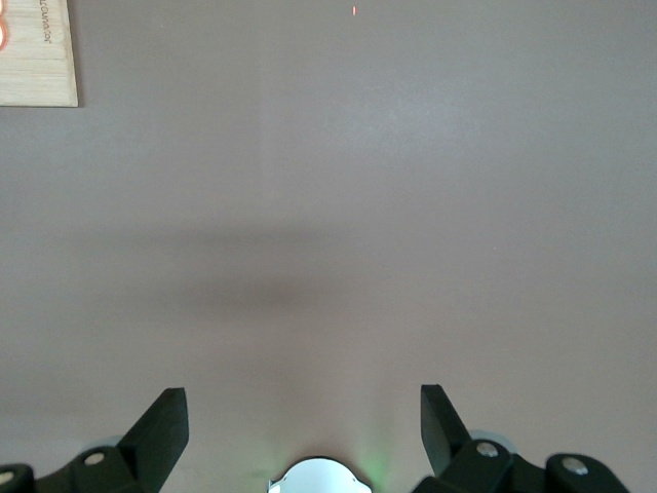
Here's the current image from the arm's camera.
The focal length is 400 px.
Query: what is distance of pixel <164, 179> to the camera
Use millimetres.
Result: 621
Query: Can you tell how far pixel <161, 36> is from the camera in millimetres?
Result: 578
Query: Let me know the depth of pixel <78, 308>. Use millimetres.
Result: 669
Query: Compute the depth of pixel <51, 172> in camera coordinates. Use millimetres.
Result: 622
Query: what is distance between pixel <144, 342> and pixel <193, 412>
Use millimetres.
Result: 153
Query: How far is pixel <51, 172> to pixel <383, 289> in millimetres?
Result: 560
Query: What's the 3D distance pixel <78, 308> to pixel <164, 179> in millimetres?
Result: 274
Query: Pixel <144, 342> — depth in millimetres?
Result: 679
